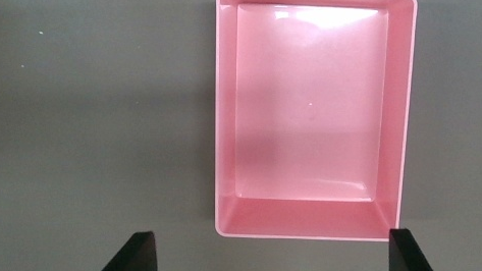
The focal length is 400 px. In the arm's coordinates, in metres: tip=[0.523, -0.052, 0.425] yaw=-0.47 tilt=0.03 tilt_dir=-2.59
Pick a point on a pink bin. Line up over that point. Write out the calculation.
Pink bin: at (315, 111)
Going straight down, the gripper lands at: (293, 91)
Gap right in the picture: about 0.032 m
Gap up in the picture: about -0.031 m
Picture right, in the arm's axes = (cos(yaw), sin(yaw)) = (cos(-0.47), sin(-0.47)) = (0.892, -0.453)
Picture up, in the arm's axes = (-sin(yaw), cos(yaw)) = (0.453, 0.892)
Move = gap right * picture right + gap up * picture up = 0.032 * (0.892, -0.453) + (-0.031) * (0.453, 0.892) = (0.015, -0.042) m
Target = tip + move = (0.523, -0.052) + (0.015, -0.042) = (0.538, -0.094) m
Length of the move = sqrt(0.015^2 + (-0.042)^2) = 0.045 m
Lined up before the move (within 0.02 m)? 0.045 >= 0.02, so no
